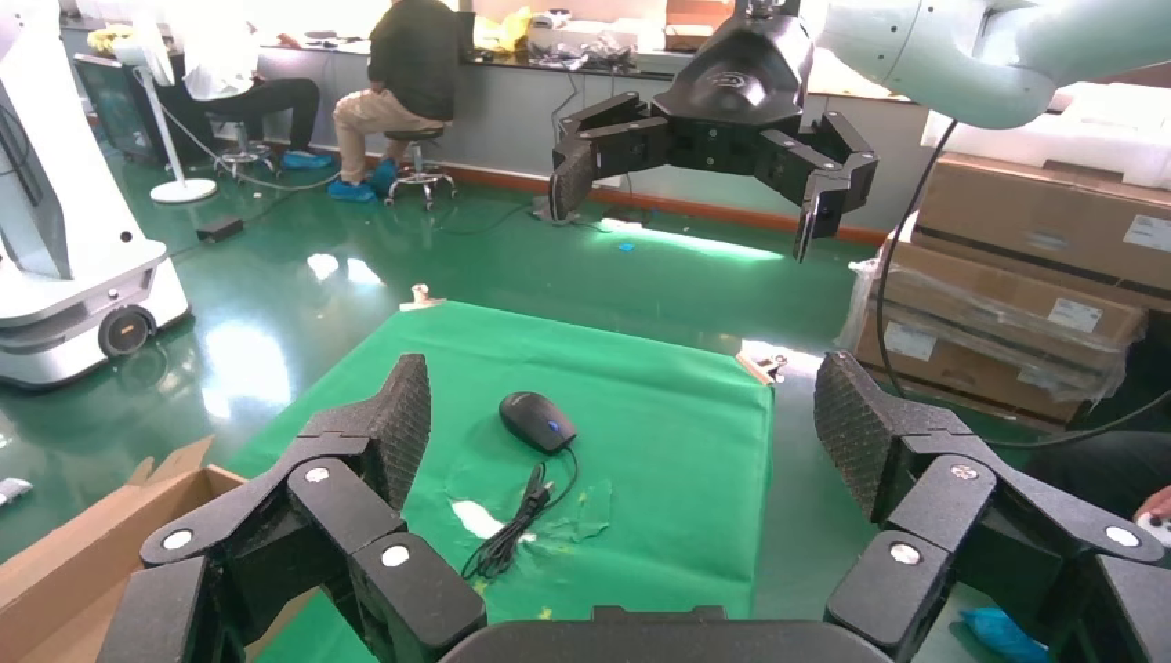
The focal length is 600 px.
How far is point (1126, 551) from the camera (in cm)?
8.7
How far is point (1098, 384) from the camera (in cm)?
148.4
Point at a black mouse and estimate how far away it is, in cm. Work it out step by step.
Location: (536, 420)
Endpoints: (509, 395), (562, 448)
Size in the image = sqrt((562 - 509)**2 + (448 - 395)**2) = 75 px
True size ~ 9.6 cm
Depth = focal length * true size / size in the image = 600 * 9.6 / 75 = 76.8 cm
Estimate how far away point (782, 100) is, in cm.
32.2
